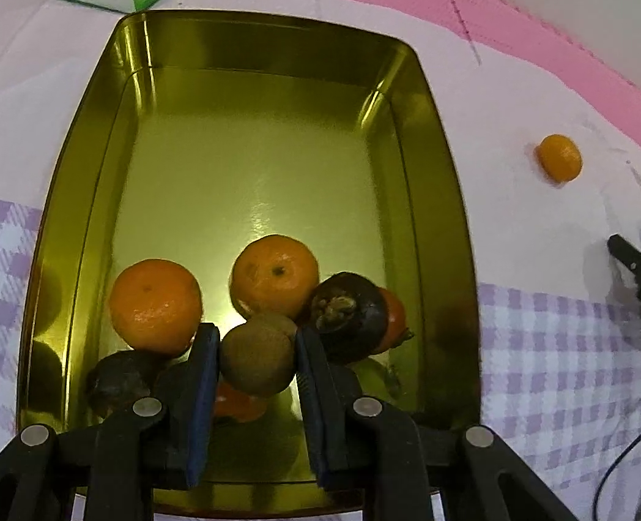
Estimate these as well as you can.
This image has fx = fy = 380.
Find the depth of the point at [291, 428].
15.8 cm
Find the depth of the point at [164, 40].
17.9 cm
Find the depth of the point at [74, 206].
13.9 cm
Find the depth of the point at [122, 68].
17.3 cm
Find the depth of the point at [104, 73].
14.8 cm
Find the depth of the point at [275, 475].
14.9 cm
